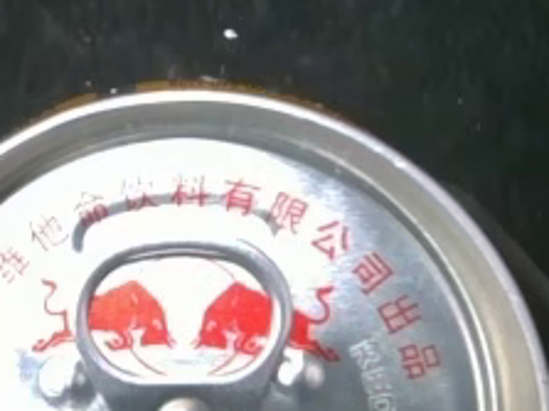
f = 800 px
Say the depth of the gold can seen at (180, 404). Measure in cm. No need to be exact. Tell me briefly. Somewhere near 7 cm.
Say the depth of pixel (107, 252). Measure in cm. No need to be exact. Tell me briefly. Somewhere near 7 cm.
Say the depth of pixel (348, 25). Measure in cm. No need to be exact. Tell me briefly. Somewhere near 15 cm.
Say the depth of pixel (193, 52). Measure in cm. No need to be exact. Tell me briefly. Somewhere near 15 cm.
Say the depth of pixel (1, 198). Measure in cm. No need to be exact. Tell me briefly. Somewhere near 7 cm.
